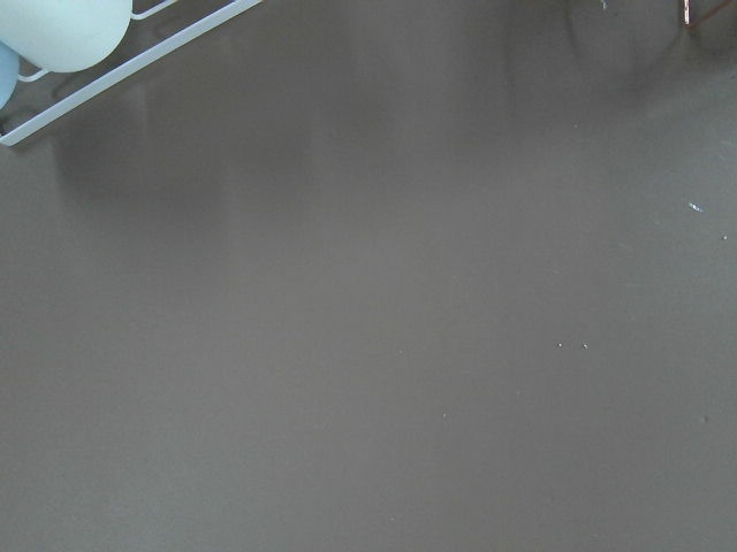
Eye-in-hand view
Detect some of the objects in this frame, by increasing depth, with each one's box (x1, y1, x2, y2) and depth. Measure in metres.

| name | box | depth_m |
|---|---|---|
| white cup | [0, 0, 132, 72] | 0.268 |
| light blue cup | [0, 43, 20, 108] | 0.295 |

